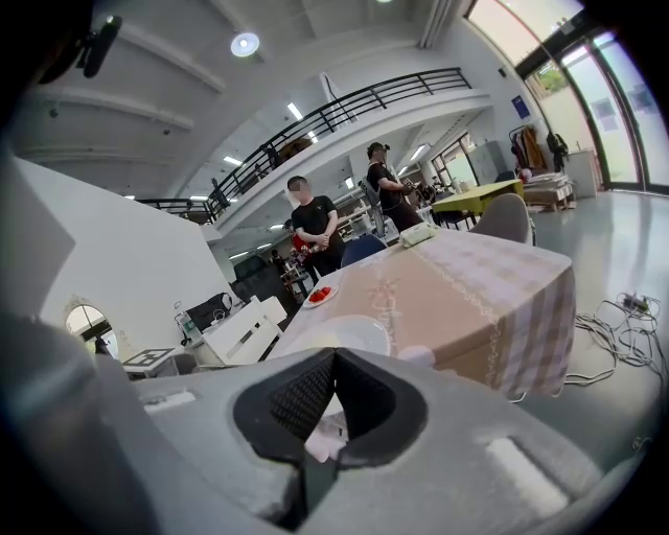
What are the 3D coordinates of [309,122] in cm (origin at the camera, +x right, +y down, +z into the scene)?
(-56.9, -308.8, 263.8)

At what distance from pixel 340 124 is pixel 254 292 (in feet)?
11.462

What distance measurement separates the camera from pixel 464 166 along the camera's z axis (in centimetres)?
333.5

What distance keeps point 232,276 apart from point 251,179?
8.167 feet

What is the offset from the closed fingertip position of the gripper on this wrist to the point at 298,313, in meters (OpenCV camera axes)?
(-0.126, 0.108, 0.422)

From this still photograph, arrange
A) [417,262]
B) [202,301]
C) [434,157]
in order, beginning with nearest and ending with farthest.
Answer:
1. [417,262]
2. [202,301]
3. [434,157]

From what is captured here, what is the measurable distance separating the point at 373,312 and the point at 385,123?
11.680 feet

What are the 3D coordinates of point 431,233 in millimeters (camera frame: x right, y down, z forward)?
(381, -138, 575)

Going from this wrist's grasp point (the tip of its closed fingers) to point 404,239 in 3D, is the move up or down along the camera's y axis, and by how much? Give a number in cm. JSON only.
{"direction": "up", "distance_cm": 16.7}

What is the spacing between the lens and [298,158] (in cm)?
261.9

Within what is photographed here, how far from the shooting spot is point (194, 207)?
3006mm

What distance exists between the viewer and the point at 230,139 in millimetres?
2634

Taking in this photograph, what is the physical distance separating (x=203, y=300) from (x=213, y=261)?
1.887 ft

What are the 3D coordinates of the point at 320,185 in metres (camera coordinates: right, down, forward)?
(-0.420, -2.126, 3.793)

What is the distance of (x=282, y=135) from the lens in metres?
2.709

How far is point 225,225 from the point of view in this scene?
127.81 inches

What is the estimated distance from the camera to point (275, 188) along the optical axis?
288.0 cm

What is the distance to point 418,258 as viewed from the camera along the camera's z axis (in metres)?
0.469

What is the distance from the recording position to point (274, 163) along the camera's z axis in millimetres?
2930

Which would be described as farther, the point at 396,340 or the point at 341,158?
the point at 341,158

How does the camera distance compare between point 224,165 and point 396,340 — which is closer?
point 396,340

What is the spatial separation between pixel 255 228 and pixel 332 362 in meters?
4.774

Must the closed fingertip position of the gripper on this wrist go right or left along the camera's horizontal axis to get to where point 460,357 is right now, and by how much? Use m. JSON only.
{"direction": "right", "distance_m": 0.180}

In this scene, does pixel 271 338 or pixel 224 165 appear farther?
pixel 224 165

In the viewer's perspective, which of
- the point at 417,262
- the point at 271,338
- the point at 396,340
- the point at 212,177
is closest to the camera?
the point at 396,340

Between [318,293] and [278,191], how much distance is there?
307.0 centimetres

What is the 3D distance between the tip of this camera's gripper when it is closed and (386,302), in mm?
265
